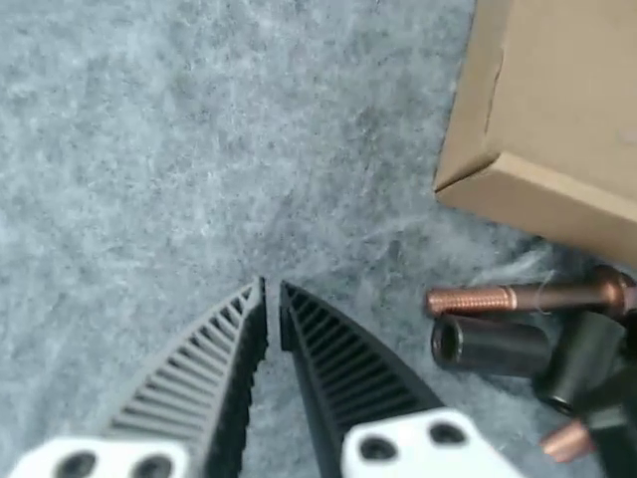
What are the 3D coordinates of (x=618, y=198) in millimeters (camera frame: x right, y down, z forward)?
(85, -11, 126)

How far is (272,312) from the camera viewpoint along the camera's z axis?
0.473 feet

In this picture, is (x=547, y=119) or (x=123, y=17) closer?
(x=123, y=17)

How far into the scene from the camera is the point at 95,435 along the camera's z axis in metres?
0.076

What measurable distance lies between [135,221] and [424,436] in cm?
10.8

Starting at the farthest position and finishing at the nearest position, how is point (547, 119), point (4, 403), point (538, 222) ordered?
point (547, 119) → point (538, 222) → point (4, 403)

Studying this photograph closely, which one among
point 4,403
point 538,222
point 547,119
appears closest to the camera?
point 4,403

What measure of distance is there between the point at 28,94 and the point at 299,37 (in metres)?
0.091

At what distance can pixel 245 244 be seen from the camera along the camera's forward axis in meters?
0.146

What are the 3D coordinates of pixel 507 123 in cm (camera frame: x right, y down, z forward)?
(7.3, -4.4, 17.2)

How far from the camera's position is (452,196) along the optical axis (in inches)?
5.93

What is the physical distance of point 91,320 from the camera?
0.444 ft

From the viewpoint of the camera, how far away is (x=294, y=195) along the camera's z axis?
152 millimetres

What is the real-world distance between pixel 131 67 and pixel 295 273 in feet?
0.286

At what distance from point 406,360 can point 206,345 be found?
0.076 meters

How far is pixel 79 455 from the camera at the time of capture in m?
0.070

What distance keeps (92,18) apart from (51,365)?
0.369 ft

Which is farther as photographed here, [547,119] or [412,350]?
[547,119]

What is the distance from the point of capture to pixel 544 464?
0.500 ft

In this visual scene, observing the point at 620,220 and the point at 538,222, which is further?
the point at 538,222

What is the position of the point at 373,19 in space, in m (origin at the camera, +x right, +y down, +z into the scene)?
(0.021, -0.082, 0.169)

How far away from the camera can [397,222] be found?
15.6 centimetres

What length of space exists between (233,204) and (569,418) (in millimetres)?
136
